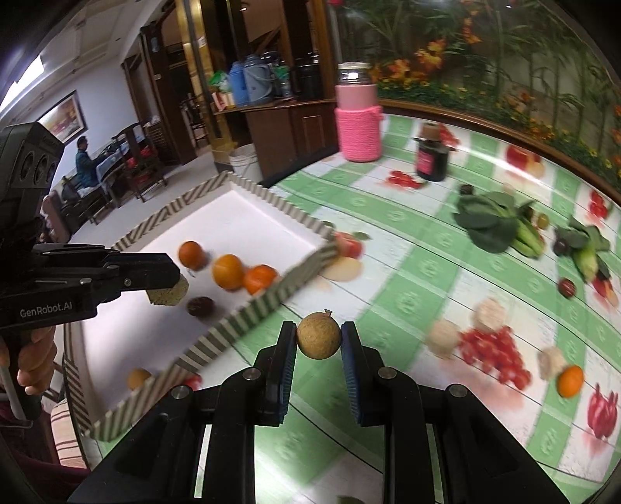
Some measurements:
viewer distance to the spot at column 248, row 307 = 0.179 metres.
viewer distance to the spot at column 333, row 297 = 0.215 metres.
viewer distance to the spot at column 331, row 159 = 0.420 metres.
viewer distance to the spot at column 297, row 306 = 0.213 metres.
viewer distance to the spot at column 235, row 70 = 1.134 metres.
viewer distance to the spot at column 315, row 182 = 0.366 metres.
